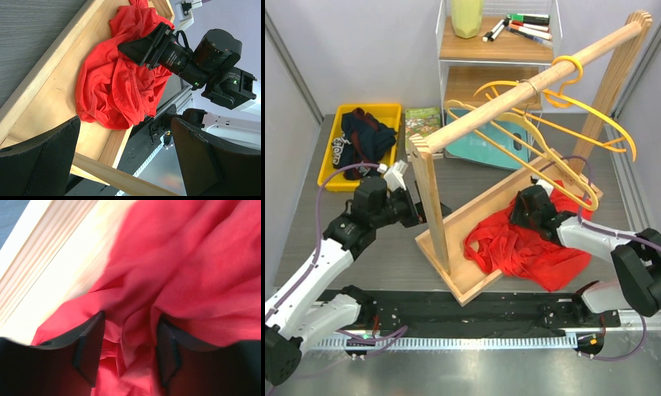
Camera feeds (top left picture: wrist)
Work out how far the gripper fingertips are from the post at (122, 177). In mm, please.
65
